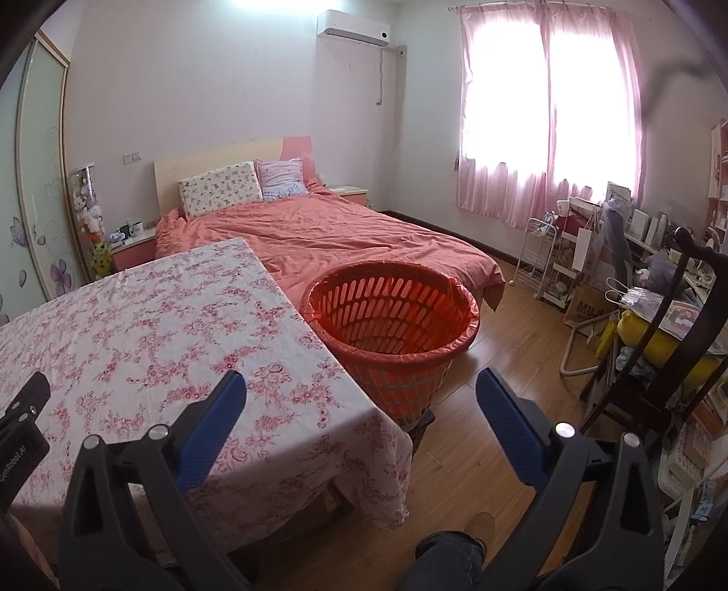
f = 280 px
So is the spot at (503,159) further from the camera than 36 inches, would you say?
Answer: Yes.
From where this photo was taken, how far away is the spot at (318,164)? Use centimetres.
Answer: I'd say 264.8 centimetres.
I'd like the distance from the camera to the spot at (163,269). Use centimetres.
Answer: The camera is 50.3 centimetres from the spot at (163,269).
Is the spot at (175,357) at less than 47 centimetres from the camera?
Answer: Yes.
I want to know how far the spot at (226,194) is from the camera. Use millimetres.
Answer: Depth: 1947 millimetres.
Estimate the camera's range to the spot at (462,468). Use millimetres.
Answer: 829 millimetres from the camera.
